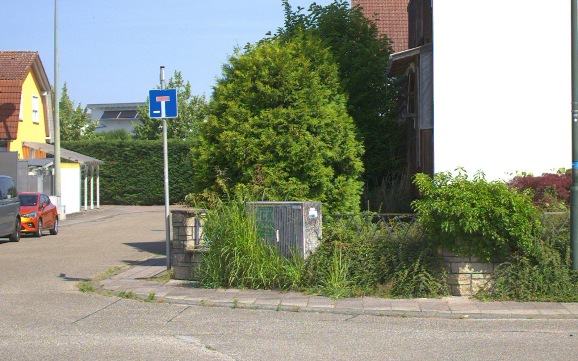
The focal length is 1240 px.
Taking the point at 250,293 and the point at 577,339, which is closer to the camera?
the point at 577,339

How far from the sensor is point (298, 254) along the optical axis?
1577cm

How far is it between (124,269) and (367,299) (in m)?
8.09

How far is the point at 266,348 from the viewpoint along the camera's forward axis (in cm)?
1065

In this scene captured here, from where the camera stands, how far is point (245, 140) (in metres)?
21.3

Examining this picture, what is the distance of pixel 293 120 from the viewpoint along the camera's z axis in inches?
837

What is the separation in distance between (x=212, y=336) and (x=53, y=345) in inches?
59.6

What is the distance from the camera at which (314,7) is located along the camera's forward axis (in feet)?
95.6

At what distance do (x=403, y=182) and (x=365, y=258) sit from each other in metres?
9.63

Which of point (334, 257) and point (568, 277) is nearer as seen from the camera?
point (568, 277)

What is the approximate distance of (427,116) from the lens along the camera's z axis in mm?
22266

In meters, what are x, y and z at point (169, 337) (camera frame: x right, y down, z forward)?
(-1.11, 1.45, 11.54)

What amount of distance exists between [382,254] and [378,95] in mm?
12894

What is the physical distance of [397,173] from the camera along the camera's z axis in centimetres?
2629

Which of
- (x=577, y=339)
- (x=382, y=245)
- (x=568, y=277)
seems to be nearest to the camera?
(x=577, y=339)

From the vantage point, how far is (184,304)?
48.2 feet

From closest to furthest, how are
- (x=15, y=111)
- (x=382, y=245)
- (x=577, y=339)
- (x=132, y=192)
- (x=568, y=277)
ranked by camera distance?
1. (x=577, y=339)
2. (x=568, y=277)
3. (x=382, y=245)
4. (x=15, y=111)
5. (x=132, y=192)

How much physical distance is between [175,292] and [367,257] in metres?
2.54

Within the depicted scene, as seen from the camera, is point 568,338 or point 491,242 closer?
point 568,338

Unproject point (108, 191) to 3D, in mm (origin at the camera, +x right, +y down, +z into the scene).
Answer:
(-11624, 720, 80060)

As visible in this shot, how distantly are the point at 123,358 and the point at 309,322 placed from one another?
3017 millimetres

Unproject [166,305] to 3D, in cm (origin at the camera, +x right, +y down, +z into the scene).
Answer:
(-143, 144, 1448)

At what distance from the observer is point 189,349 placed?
34.8ft
